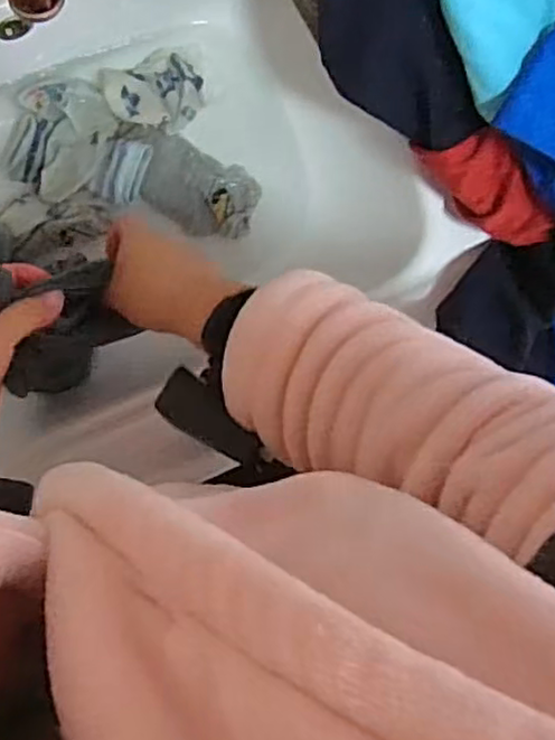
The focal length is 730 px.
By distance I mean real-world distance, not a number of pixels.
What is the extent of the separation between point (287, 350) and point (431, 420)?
8.3cm

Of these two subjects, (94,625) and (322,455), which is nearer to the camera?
(94,625)

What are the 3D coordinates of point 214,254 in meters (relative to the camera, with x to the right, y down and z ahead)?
(-0.057, -0.104, 0.647)

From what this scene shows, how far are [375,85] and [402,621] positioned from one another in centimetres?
40.0

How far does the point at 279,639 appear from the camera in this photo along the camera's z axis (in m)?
0.186

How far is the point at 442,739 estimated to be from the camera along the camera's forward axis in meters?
0.161

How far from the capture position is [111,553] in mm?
235

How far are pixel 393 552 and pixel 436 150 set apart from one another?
1.148ft

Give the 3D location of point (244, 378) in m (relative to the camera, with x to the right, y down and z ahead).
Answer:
(-0.018, 0.003, 0.388)

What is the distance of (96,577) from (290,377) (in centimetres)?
16.8

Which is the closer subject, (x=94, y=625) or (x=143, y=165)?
(x=94, y=625)

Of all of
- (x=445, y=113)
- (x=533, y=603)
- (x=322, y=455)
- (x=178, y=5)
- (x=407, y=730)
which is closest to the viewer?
(x=407, y=730)

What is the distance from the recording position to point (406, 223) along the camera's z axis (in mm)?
585

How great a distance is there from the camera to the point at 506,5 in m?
0.441

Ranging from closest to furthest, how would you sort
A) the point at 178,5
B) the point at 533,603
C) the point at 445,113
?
1. the point at 533,603
2. the point at 445,113
3. the point at 178,5

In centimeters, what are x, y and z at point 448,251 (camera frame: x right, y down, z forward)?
(12.9, -9.4, 57.4)

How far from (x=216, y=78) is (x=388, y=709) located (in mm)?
563

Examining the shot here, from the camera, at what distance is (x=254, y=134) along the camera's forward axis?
0.639m

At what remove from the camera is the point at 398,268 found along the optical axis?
0.574 metres

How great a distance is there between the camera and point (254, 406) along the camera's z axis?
0.389 meters

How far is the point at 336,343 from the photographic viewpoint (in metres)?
0.368

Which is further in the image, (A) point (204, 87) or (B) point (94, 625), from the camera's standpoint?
(A) point (204, 87)

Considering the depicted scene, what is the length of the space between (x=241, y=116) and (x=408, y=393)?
1.280 ft
